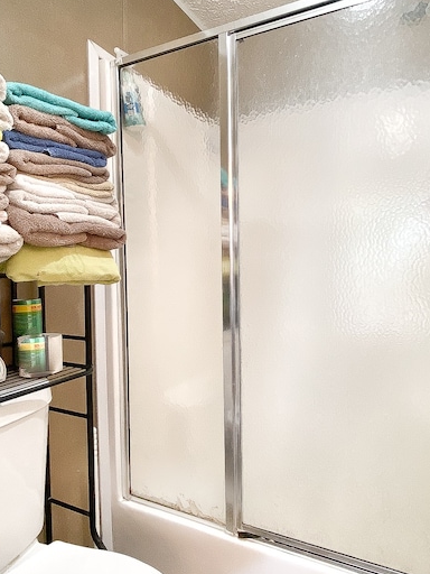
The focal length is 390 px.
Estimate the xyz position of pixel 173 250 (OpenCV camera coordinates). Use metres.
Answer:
(-0.14, -0.13, 1.38)

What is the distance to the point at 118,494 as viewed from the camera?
4.77ft

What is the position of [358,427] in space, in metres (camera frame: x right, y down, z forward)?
(0.44, 0.42, 1.16)

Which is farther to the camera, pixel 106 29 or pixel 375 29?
pixel 106 29

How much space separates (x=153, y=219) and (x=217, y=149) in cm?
33

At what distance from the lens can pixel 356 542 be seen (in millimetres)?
1135

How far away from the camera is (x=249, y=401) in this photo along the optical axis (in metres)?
1.28

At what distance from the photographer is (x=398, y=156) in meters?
1.04

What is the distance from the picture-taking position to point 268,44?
119 cm

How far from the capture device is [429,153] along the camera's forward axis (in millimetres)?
1000

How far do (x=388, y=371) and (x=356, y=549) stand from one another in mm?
530

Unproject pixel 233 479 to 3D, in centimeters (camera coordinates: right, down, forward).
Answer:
(6, 63, 128)

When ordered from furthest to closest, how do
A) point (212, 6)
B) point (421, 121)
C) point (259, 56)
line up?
1. point (212, 6)
2. point (259, 56)
3. point (421, 121)

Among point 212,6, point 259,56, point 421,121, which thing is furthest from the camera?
point 212,6

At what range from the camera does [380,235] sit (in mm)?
1069

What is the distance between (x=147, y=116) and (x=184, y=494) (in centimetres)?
135

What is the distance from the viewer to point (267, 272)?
1.25 meters

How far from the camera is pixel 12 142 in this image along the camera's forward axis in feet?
2.91

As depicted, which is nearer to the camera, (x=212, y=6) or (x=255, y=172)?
(x=255, y=172)

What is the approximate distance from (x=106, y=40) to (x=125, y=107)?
23cm

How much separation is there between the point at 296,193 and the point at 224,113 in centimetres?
35

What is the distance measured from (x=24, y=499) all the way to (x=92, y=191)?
769mm
